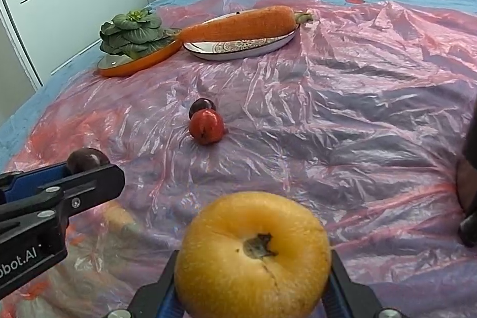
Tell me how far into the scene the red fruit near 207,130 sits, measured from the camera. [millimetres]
280
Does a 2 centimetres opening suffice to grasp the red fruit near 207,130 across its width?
No
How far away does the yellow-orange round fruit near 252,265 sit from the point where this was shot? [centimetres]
8.7
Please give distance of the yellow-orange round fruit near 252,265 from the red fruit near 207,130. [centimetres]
20.9
